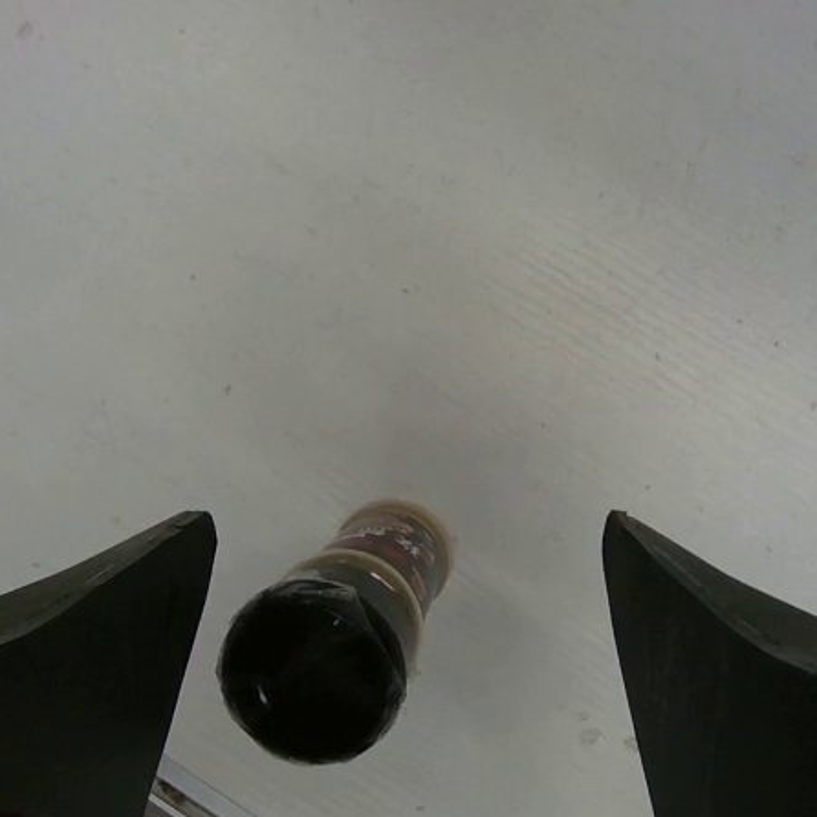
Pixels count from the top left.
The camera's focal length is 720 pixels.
The black cap at 332,647 sideways from the fingers: how far in inches? left by 0.6
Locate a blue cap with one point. Not in view.
